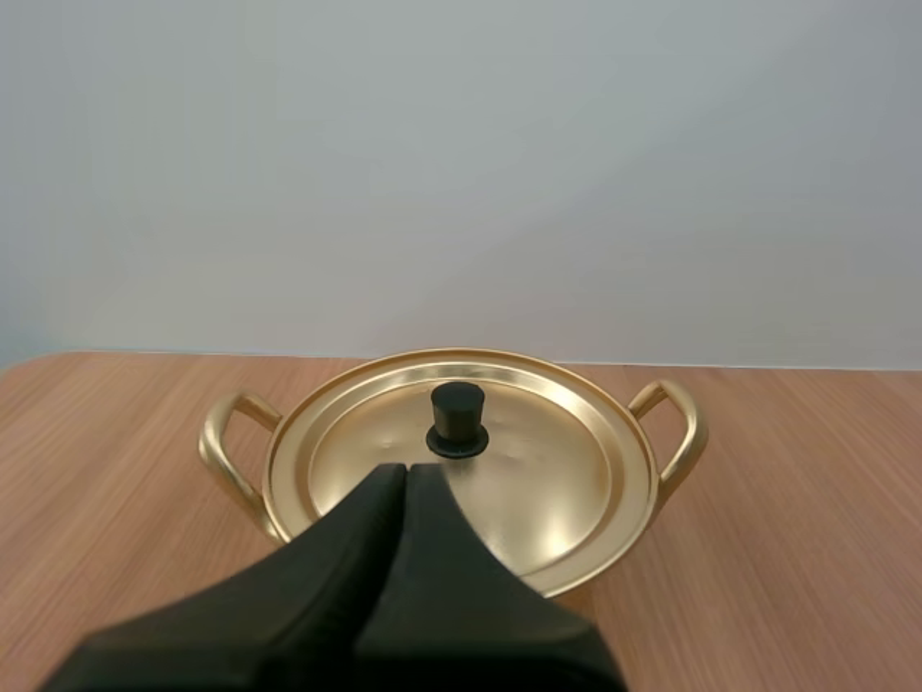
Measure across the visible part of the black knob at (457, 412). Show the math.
Real size ~ 3.2 cm
Edge pixels: (457, 382), (457, 459)
Apparent size = 459 - 382 = 77 px
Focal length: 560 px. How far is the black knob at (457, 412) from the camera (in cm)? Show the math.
Depth = focal length * real size / apparent size = 560 * 3.2 / 77 = 23.3 cm
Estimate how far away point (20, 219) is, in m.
0.393
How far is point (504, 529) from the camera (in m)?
0.205
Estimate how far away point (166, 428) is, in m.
0.365
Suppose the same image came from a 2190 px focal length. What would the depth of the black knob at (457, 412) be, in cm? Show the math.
Depth = focal length * real size / apparent size = 2190 * 3.2 / 77 = 91.0 cm
